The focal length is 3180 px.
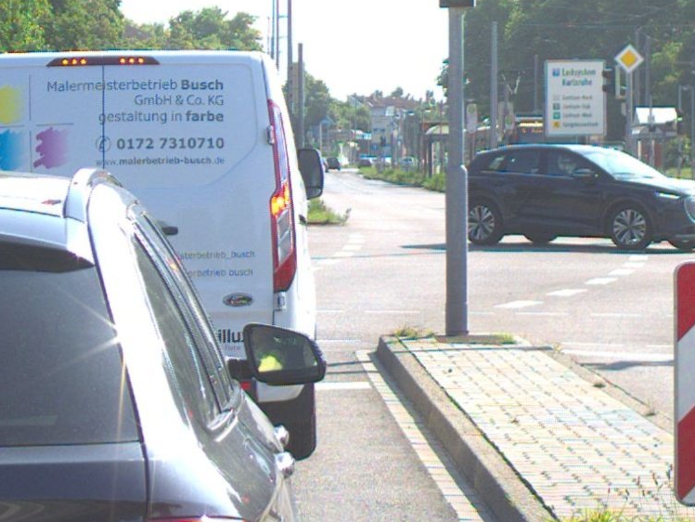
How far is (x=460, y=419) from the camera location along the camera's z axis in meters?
17.0

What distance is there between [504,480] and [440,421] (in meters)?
3.59

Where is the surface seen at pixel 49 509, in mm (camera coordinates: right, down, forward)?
(-424, 352, 4521)

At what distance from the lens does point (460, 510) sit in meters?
13.2

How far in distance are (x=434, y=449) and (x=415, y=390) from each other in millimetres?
3526

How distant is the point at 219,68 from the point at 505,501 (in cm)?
253

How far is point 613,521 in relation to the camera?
11400mm

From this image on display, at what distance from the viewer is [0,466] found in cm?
457

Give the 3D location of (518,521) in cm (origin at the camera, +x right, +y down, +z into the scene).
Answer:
(69, 104, 1292)

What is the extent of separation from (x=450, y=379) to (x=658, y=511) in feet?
22.8

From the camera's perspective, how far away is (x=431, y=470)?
49.0ft

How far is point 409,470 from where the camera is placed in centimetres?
1495

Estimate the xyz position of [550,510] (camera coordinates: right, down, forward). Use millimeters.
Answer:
(783, 953, 12319)

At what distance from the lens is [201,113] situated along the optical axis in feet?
48.3

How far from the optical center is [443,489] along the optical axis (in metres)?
14.1

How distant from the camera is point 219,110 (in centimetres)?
1473
